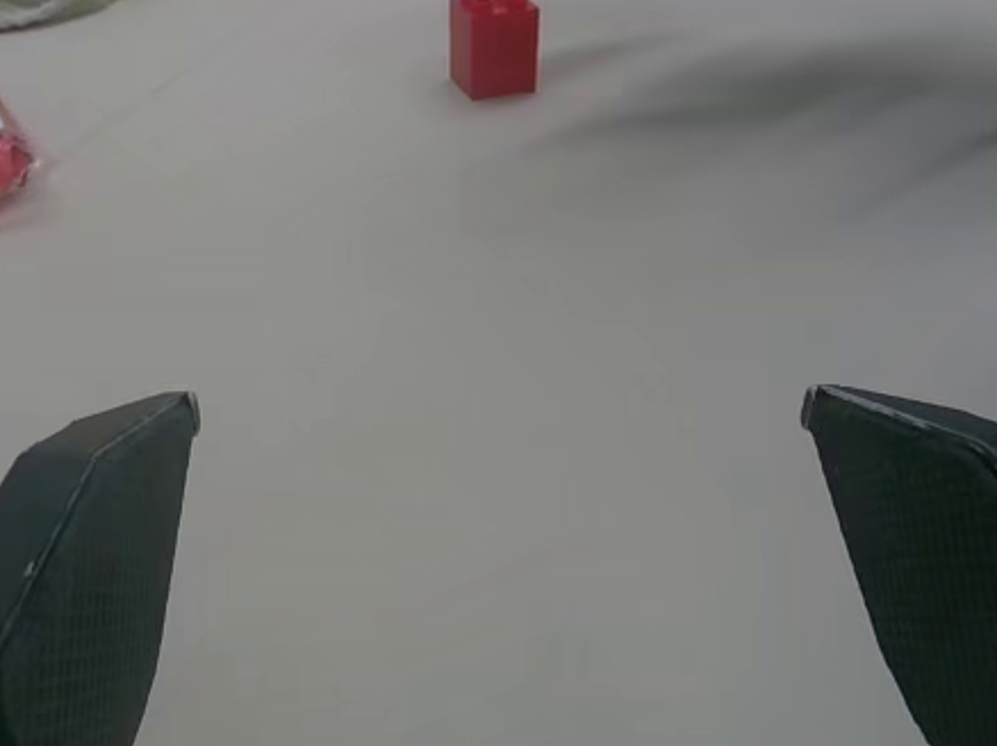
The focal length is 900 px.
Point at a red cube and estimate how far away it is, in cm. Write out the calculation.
Location: (492, 39)
Opposite edges: (449, 42), (538, 42)
Span in pixels = 538 - 449 = 89 px
True span: about 4.0 cm
Depth = focal length * true span / span in pixels = 900 * 4.0 / 89 = 40.4 cm
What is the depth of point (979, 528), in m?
0.07
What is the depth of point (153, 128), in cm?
39.4
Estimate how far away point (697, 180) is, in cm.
32.3
